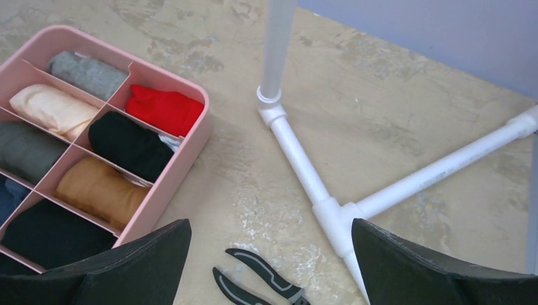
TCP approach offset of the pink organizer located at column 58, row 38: 11 inches
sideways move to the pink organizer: Left 11 inches
